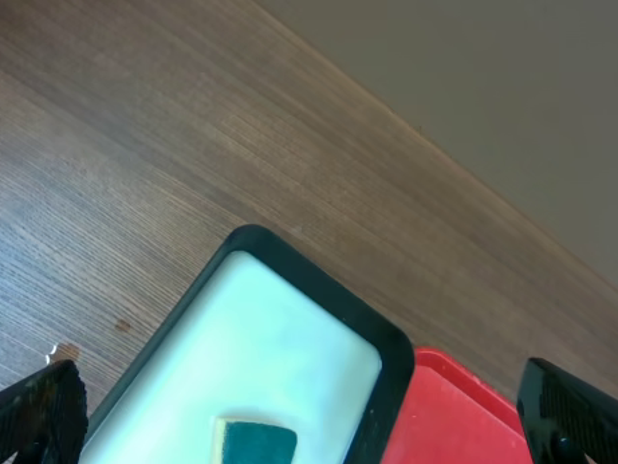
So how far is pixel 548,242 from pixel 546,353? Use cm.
15.3

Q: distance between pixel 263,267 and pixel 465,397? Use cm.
23.0

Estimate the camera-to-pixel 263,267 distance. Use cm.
37.5

